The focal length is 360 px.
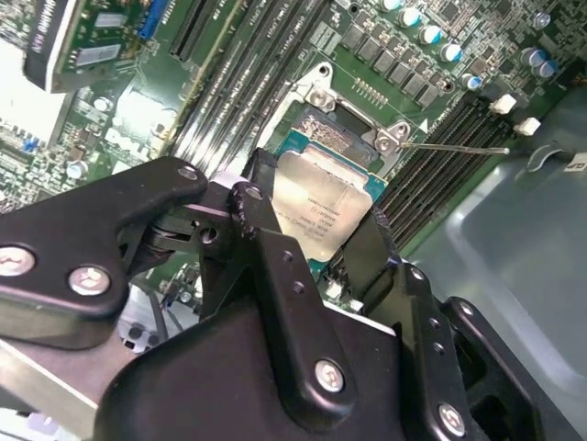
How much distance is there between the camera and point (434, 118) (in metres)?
0.209

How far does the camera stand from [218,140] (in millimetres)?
213

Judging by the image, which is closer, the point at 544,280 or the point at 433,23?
the point at 544,280

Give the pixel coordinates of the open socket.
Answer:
(324, 138)

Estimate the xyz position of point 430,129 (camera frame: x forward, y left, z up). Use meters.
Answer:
(0.212, -0.081, 0.052)

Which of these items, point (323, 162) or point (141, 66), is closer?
point (323, 162)

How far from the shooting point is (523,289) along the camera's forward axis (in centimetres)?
16.8

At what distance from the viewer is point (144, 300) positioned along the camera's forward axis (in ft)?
0.946

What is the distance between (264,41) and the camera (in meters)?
0.189

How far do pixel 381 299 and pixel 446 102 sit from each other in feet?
0.449

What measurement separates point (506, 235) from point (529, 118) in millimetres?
64

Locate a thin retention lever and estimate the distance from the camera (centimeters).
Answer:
(459, 147), 20.8 centimeters

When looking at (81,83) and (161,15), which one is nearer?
(81,83)

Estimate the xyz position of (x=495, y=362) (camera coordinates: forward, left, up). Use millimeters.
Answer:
(99, -56, -40)

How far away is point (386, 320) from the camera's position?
0.109 m

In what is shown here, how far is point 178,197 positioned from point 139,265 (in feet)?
0.069

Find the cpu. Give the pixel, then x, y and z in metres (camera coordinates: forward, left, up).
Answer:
(322, 204), at (0.151, -0.012, 0.006)

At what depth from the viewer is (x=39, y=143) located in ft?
0.705

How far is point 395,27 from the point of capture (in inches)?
7.34

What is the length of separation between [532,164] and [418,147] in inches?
2.44
